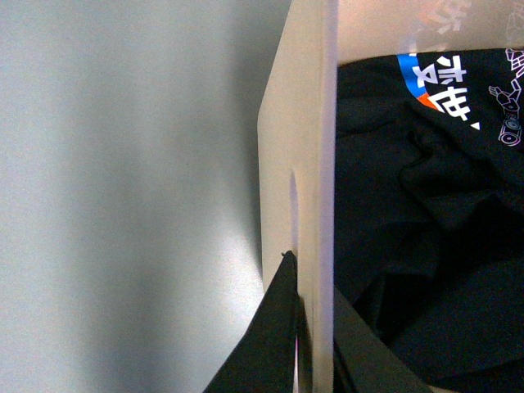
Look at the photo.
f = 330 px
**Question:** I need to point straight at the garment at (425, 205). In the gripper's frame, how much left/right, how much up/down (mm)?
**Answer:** right: 112 mm / down: 57 mm

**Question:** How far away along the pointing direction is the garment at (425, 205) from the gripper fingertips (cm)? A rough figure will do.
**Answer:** approx. 13 cm

